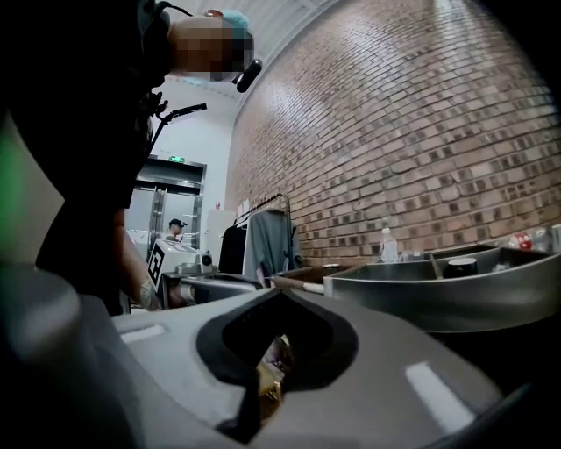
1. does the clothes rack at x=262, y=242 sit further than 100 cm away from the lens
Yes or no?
No
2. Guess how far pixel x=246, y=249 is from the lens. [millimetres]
642
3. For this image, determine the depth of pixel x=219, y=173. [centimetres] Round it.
296
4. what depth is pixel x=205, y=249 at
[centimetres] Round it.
219
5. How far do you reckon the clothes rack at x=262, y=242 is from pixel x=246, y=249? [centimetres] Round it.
9
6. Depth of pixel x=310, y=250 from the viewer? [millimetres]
891
